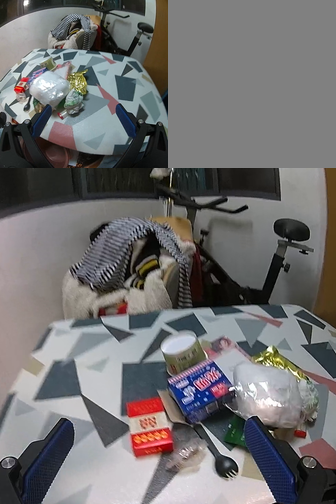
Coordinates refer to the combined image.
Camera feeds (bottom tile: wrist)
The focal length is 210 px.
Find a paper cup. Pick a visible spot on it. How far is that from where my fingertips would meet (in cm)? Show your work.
Where the fingertips would meet: at (156, 413), depth ~ 13.1 cm
Paper cup: at (181, 352), depth ~ 36.7 cm
Ahead = object depth - fingertip depth = 36.7 - 13.1 = 23.6 cm
Right of the fingertips ~ 4.4 cm
Down from the fingertips ~ -4.5 cm
Distance = sqrt(ahead**2 + right**2 + down**2) = sqrt(23.6**2 + 4.4**2 + (-4.5)**2) = 24.4 cm
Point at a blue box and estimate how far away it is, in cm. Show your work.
Position in the image: (200, 390)
Edges: (177, 404), (224, 374)
Apparent size = sqrt((224 - 177)**2 + (404 - 374)**2) = 56 px
Real size ~ 8.6 cm
Depth = focal length * real size / apparent size = 210 * 8.6 / 56 = 32.2 cm
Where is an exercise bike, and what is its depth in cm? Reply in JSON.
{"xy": [277, 261], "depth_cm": 88.6}
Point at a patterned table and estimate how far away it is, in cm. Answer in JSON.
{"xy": [77, 390], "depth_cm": 39.4}
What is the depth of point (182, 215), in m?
1.353
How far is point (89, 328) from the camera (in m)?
0.606
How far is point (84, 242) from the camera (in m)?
1.017
